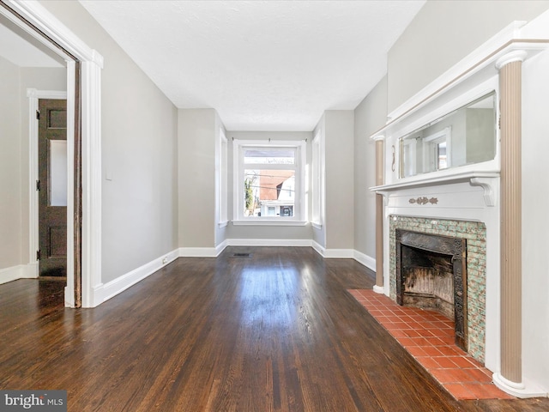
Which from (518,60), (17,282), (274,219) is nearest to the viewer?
(518,60)

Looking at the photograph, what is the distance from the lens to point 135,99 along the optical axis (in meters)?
3.17

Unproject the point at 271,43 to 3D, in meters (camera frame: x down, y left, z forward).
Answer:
(-1.70, 0.03, 2.71)

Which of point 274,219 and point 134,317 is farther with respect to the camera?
point 274,219

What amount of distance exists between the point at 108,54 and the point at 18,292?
2.64 metres

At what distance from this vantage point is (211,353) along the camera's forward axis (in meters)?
1.62

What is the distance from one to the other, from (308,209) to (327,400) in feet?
16.0

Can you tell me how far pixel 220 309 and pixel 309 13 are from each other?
2.74 m

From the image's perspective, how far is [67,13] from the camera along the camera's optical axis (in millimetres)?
2092

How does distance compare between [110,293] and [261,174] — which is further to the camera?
[261,174]

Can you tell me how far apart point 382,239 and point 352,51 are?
2090mm

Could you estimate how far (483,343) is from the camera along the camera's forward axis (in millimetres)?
1490

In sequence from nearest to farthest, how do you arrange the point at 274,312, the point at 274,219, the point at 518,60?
the point at 518,60 < the point at 274,312 < the point at 274,219

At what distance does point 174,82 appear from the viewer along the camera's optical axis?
366 centimetres

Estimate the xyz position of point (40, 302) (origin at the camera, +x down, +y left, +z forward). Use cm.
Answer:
(91, 222, 246)

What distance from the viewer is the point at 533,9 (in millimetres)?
1276

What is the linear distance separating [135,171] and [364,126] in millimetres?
3387

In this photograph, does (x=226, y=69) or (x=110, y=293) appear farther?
(x=226, y=69)

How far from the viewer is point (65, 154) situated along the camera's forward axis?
3307mm

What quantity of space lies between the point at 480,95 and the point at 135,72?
347cm

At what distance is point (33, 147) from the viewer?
3.22m

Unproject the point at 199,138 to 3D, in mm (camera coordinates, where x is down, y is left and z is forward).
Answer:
(-1226, 1367, 4723)

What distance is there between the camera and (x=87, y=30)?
2316 mm
